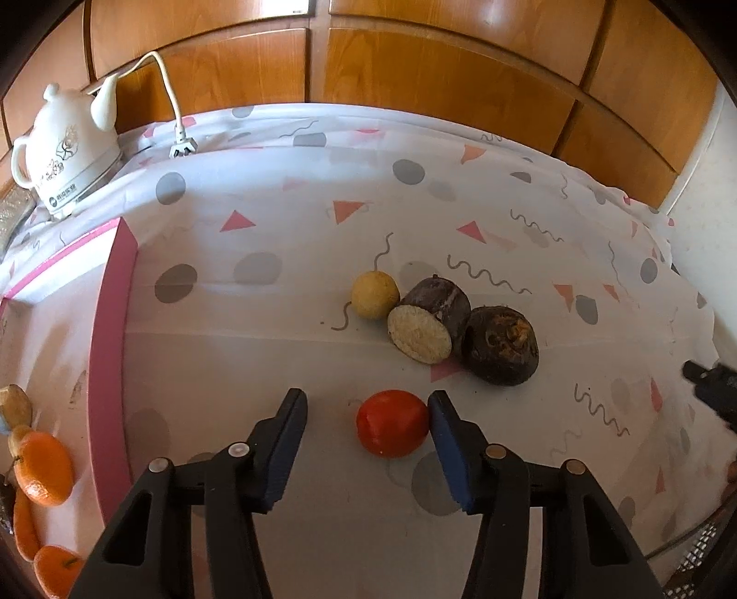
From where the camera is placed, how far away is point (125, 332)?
122 millimetres

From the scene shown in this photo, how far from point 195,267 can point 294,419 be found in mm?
124

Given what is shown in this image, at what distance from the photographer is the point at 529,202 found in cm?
24.6

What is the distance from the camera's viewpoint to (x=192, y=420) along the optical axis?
0.353 ft

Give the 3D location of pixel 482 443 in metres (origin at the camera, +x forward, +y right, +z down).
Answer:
(0.078, 0.036, 0.039)

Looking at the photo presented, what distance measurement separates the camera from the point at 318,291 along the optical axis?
15.8cm

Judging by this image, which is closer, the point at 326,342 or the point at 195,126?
the point at 326,342

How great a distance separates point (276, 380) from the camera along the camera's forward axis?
4.97 inches

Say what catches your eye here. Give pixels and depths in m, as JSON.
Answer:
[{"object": "tabletop", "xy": [277, 360], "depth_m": 0.132}]

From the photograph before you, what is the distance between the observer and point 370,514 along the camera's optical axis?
9.8 cm

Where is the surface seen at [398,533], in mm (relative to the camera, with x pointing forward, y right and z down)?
(94, 14, 89)

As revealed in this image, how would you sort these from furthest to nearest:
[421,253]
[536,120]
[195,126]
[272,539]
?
[536,120] → [195,126] → [421,253] → [272,539]

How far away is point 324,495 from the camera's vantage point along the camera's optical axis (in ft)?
0.330

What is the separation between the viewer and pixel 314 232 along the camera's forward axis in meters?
0.185

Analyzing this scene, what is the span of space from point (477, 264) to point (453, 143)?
0.469 ft

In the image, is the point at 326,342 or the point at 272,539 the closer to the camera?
the point at 272,539

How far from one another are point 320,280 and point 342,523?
0.128m

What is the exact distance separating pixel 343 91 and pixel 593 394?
419 mm
